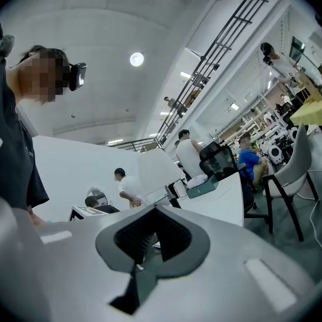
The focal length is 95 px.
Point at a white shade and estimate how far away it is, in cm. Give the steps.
Position in the image: (156, 168)
Opposite edges: (138, 177), (171, 160)
Span in pixels = √((171 - 138)² + (177 - 160)²) = 37 px
True span ≈ 14.9 cm
Distance = focal length · true span / span in pixels = 95 · 14.9 / 37 = 38.3 cm
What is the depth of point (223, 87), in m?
1.92
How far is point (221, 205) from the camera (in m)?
0.32
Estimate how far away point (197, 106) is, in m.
2.73
